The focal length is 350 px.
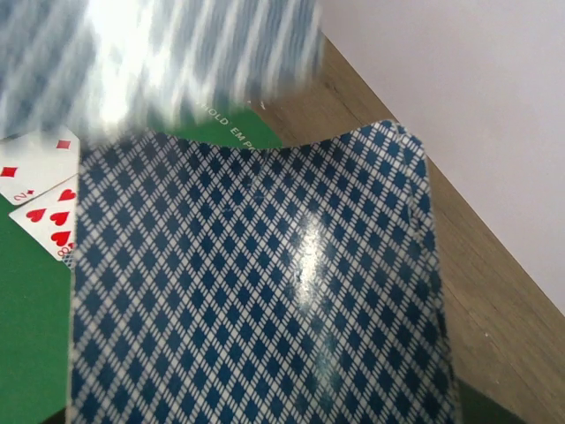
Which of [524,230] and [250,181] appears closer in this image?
[250,181]

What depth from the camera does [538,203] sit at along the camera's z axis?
0.491 m

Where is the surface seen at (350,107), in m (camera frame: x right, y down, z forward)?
(0.113, -0.171, 0.562)

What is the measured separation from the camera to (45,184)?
0.312 m

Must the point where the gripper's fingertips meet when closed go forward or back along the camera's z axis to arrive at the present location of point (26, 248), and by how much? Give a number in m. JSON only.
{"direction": "forward", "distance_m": 0.189}

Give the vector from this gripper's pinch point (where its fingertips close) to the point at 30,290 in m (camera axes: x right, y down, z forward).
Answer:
(-0.202, 0.028, 0.177)

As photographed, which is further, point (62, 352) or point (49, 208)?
point (49, 208)

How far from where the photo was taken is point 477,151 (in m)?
0.525

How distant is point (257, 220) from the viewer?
0.200 feet

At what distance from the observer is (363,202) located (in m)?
0.062

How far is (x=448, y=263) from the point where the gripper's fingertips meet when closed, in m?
0.450

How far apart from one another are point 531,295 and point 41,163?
66.0 cm

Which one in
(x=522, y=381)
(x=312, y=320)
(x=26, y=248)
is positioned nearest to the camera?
(x=312, y=320)

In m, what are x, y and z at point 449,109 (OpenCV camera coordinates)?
(0.262, -0.159, 0.530)

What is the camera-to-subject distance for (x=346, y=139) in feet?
0.216

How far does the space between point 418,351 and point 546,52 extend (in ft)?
1.718

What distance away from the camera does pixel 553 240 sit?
497 millimetres

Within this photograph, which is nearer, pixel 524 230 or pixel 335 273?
pixel 335 273

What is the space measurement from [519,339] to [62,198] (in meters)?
0.576

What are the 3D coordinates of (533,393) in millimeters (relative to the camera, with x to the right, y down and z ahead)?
(317, 227, 428)

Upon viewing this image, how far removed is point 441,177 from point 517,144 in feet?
0.387

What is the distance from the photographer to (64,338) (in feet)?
0.872

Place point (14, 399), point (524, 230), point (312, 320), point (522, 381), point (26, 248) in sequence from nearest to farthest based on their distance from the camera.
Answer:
point (312, 320)
point (14, 399)
point (26, 248)
point (522, 381)
point (524, 230)

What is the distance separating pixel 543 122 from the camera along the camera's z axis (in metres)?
0.449

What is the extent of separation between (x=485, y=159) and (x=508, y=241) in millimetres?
139

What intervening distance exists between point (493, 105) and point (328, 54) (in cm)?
28.4

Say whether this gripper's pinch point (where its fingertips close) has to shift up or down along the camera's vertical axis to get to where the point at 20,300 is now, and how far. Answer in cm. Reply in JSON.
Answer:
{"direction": "down", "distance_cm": 3.5}
